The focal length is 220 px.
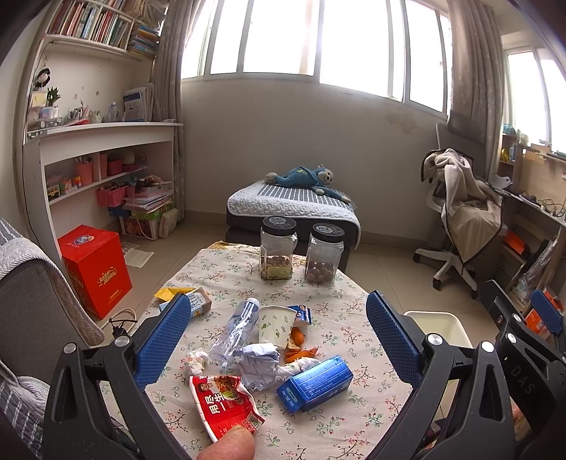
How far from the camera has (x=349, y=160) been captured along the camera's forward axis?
4.330ft

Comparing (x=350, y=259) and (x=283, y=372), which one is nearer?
(x=283, y=372)

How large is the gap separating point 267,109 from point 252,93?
15.8cm

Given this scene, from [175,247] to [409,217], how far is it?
1.633 metres

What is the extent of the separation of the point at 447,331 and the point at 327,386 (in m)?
0.489

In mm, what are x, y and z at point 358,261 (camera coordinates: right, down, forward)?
(489, 165, 1281)

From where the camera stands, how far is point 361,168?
1.332m

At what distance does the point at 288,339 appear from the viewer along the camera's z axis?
38.7cm

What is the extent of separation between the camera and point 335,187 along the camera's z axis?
1.402 metres

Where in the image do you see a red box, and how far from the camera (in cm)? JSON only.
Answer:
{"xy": [93, 267], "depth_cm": 58.9}

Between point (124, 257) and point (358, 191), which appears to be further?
point (358, 191)

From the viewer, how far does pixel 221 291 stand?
1.805 ft

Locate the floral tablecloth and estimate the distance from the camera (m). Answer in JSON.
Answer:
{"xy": [226, 275], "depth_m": 0.615}

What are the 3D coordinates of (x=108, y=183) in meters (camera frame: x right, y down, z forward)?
(-1.114, -0.334, 1.083)

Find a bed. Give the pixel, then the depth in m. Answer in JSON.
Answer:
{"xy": [294, 209], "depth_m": 0.874}

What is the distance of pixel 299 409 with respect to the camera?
0.889 feet

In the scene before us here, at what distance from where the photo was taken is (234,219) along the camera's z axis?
0.925m

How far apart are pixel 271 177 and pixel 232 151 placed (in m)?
0.417

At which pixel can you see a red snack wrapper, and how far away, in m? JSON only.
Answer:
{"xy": [226, 401], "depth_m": 0.254}

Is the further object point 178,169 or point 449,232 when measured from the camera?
point 178,169

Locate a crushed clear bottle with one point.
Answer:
(235, 328)

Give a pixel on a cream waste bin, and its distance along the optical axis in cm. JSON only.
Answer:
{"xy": [436, 323], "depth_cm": 50.0}

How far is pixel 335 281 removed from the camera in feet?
2.092
